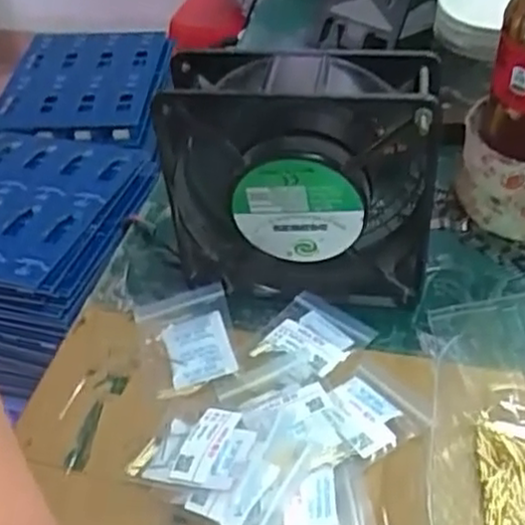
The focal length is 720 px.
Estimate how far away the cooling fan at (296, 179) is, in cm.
33.5
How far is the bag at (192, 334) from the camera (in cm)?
34.6
